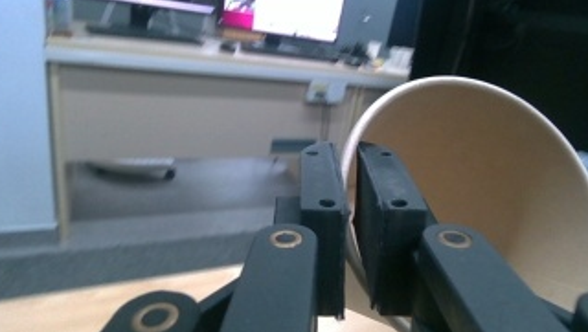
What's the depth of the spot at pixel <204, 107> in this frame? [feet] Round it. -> Approx. 5 ft.
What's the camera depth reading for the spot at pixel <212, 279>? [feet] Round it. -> Approx. 2 ft.
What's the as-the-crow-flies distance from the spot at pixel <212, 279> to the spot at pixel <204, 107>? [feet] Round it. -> Approx. 4 ft.
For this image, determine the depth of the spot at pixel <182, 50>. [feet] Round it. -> Approx. 5 ft.
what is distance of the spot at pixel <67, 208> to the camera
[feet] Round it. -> Approx. 5 ft.
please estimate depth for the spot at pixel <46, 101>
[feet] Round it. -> Approx. 4 ft.
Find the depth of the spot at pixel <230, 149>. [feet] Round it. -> Approx. 5 ft.
